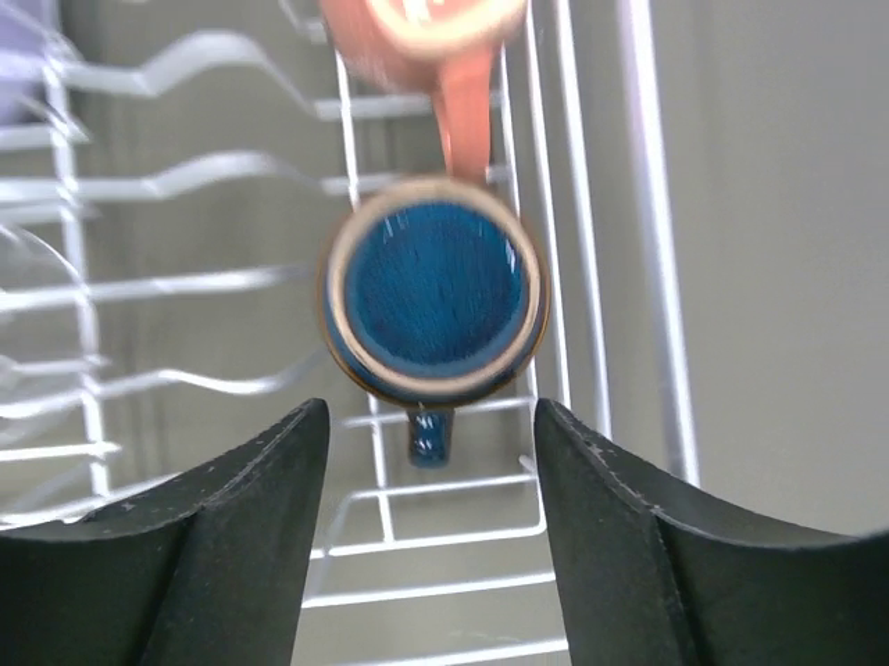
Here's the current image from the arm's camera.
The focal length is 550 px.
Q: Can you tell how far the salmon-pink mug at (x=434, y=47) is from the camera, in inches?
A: 6.1 inches
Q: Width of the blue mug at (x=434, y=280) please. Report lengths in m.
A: 0.060 meters
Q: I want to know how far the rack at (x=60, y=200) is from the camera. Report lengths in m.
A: 0.233 meters
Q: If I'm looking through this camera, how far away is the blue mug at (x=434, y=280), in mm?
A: 141 millimeters
